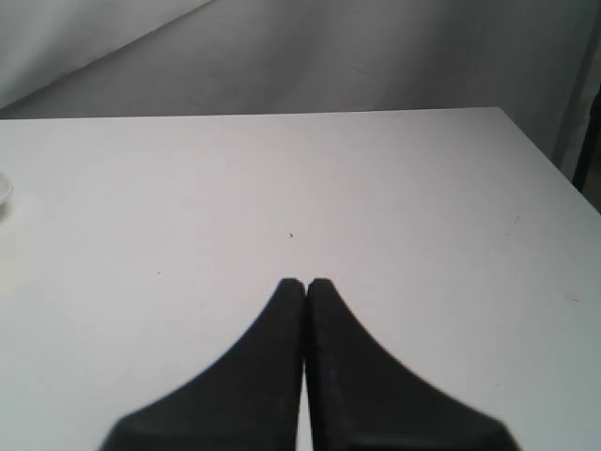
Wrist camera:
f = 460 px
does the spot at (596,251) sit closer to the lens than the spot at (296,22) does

yes

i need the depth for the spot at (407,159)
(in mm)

571 mm

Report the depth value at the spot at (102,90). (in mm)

879 mm

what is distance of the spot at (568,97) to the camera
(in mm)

976 mm

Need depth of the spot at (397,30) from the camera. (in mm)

864 mm

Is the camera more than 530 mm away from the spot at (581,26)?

yes

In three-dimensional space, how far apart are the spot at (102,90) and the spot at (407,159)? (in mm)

611 mm

